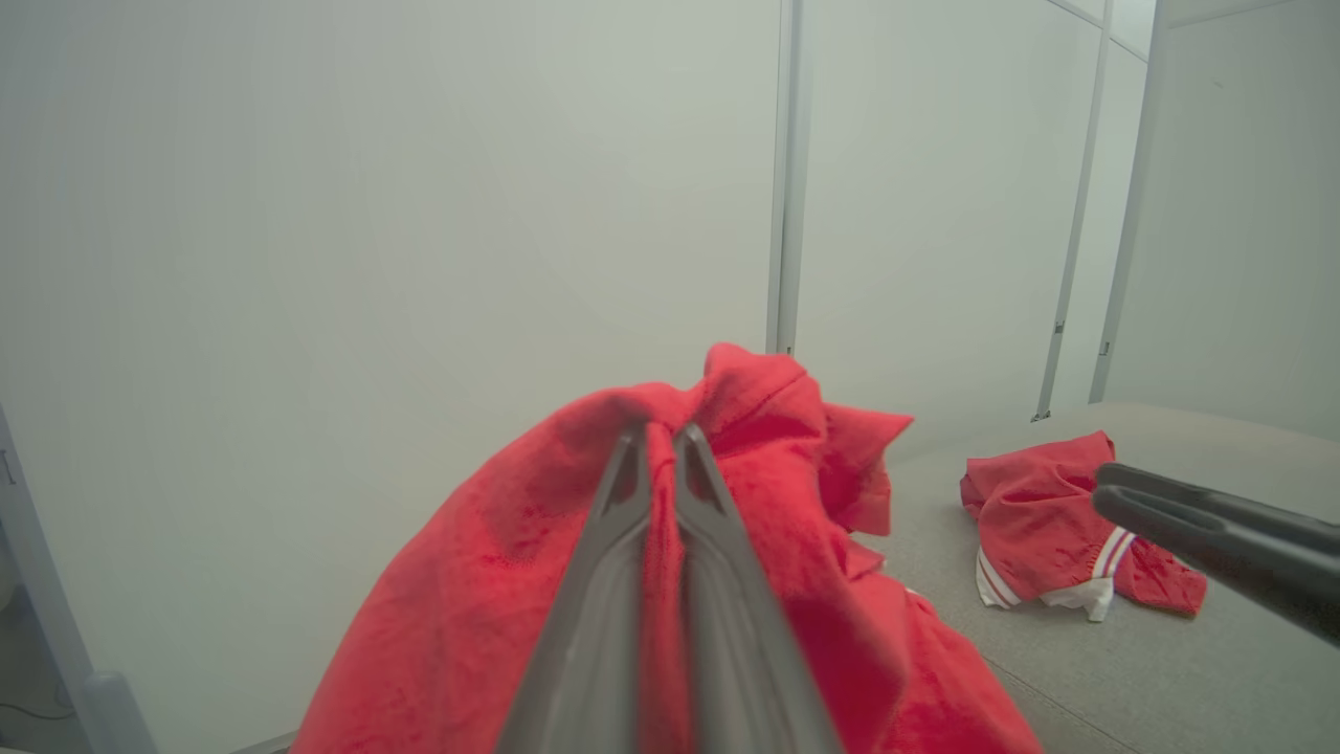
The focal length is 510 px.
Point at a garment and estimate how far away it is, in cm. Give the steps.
Pixel: (1058, 556)
Edges: (1065, 441), (1098, 621)
Size in pixels = sqrt((1098 - 1065)^2 + (621 - 441)^2) = 183 px
Actual size: about 16.1 cm
Distance = focal length * actual size / size in pixels = 510 * 16.1 / 183 = 44.9 cm
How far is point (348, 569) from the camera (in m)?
0.638
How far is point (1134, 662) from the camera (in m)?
0.389
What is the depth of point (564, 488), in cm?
10.4
